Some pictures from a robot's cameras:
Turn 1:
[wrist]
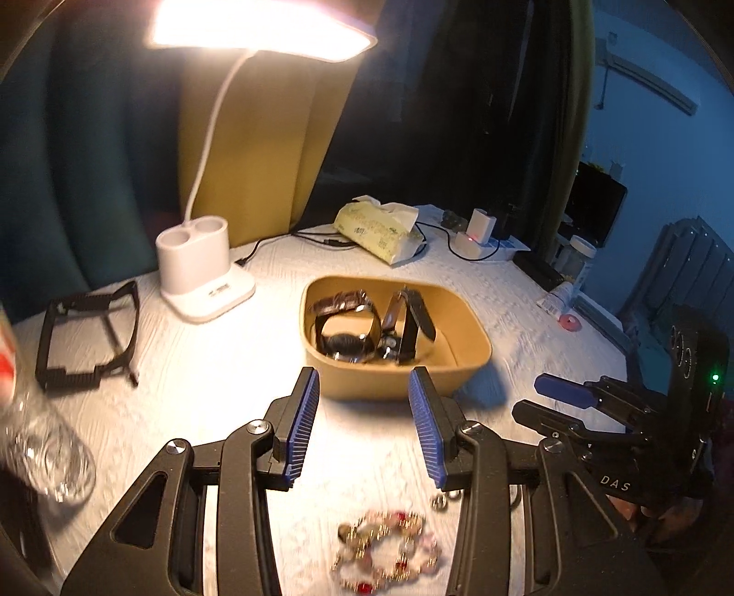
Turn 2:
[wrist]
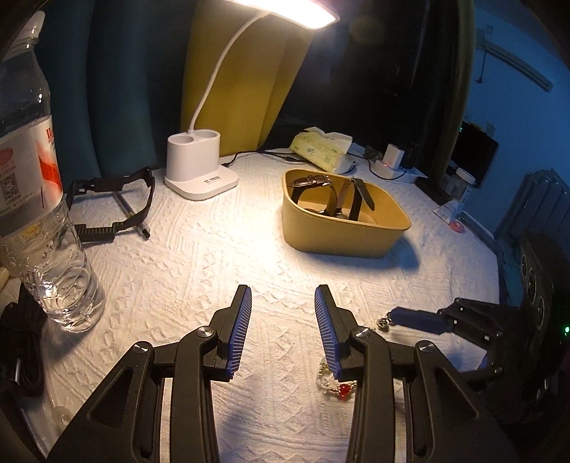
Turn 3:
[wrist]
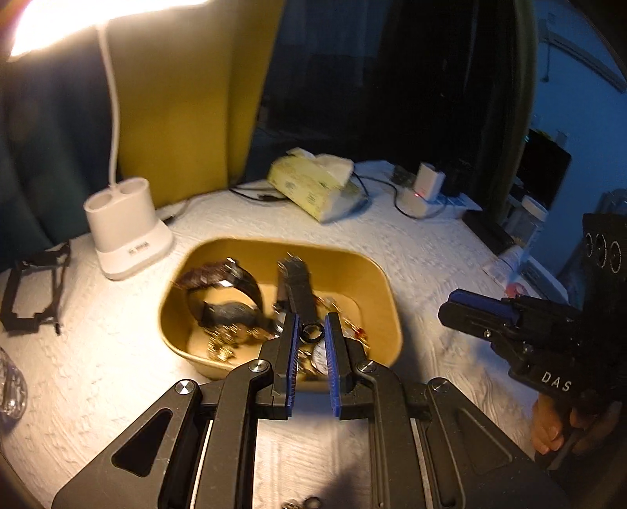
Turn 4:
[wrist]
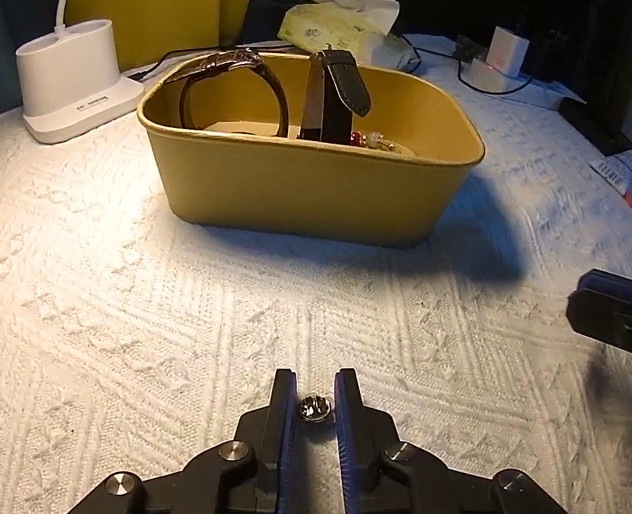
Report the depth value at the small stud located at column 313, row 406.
121 mm.
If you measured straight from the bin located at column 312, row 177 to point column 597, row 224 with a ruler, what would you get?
239 mm.
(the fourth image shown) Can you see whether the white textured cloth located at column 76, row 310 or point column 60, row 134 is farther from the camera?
Point column 60, row 134.
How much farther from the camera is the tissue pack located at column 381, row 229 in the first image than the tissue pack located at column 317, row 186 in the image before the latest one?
88 mm.
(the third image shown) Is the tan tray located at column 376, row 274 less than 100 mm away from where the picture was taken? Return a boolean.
False
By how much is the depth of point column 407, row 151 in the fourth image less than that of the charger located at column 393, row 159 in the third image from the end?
267 mm.
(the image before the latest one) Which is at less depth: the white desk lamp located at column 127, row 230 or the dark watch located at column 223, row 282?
The dark watch.
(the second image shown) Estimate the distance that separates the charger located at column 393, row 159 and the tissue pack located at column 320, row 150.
227 mm.
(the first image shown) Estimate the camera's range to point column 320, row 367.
197 mm.
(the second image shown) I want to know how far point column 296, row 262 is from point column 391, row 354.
171 mm.
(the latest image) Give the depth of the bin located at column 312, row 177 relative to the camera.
148 mm.
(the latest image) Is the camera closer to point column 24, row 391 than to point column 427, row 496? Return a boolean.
False
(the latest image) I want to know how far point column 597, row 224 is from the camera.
233 mm.
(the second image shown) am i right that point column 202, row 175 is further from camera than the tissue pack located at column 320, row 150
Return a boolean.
False
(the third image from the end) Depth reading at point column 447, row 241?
348 mm.
